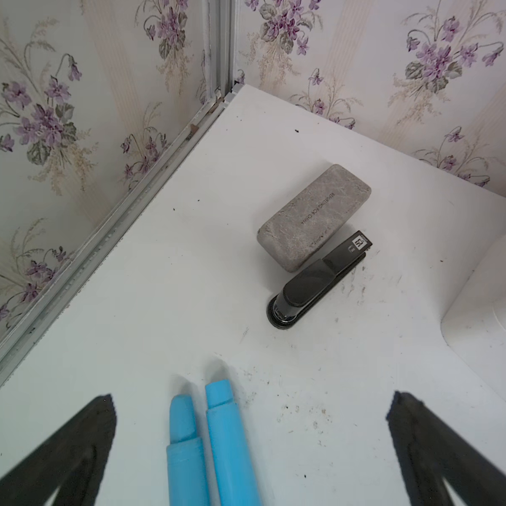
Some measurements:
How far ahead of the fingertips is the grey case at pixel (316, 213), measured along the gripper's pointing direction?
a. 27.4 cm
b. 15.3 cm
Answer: a
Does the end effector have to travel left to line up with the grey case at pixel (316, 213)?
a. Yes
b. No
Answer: b
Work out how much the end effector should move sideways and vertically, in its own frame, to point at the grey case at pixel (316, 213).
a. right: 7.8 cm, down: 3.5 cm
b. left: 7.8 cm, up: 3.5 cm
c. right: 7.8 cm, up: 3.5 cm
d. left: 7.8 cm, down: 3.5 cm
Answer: a
